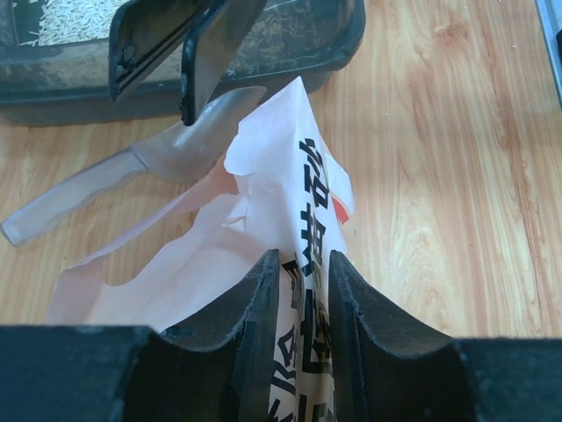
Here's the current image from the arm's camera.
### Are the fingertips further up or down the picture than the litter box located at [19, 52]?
down

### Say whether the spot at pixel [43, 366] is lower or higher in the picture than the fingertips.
lower

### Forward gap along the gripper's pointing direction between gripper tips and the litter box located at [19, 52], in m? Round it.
0.17m

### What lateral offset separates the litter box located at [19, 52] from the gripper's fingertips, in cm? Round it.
20cm left

